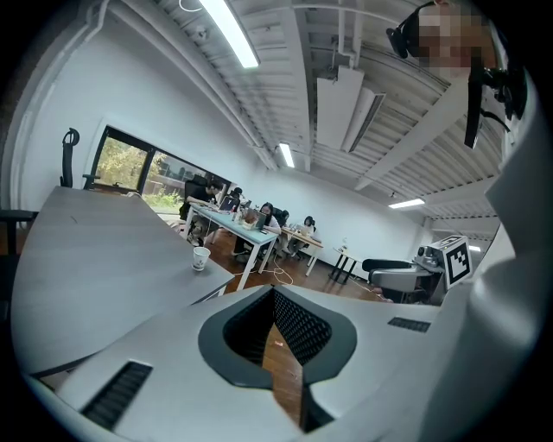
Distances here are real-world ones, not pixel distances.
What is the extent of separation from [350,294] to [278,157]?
464.3cm

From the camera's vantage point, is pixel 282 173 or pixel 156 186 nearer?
pixel 156 186

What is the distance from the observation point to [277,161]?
4.518 m

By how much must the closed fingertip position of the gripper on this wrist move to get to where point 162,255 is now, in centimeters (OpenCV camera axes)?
(-52.2, 11.6, 36.7)

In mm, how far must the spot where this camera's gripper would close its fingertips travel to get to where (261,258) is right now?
2522

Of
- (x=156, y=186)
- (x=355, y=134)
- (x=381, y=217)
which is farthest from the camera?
(x=381, y=217)

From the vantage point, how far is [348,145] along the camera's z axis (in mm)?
1998

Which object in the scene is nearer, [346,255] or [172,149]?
[172,149]

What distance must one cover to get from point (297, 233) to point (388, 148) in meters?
2.648

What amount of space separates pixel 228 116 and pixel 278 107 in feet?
3.268

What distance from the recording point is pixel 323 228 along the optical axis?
4.201 metres

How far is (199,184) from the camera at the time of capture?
218.1cm

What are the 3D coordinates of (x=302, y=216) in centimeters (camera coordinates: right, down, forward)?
(95.3, -7.0, 436.5)

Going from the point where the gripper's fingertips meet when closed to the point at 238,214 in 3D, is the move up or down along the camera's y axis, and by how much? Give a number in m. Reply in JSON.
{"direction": "up", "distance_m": 0.100}

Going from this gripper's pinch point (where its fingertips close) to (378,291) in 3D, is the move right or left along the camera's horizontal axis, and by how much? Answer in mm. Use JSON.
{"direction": "right", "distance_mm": 197}

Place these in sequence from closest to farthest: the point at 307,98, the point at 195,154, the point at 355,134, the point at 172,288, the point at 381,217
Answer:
the point at 172,288 < the point at 307,98 < the point at 355,134 < the point at 195,154 < the point at 381,217

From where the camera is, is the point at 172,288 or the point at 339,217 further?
the point at 339,217

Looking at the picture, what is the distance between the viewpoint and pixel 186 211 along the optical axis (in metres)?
1.915

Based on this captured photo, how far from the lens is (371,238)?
382.5 centimetres

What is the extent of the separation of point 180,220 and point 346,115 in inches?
122.24

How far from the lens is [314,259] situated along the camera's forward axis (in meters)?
2.748

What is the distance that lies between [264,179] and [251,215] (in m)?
3.464

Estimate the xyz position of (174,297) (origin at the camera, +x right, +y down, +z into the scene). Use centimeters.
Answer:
(-32.5, 25.9, 32.3)

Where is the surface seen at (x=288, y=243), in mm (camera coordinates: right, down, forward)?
(349, 653, 3368)

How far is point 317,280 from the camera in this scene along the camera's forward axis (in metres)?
2.723

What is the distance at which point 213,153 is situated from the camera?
272.5 cm

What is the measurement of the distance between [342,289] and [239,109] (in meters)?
4.365
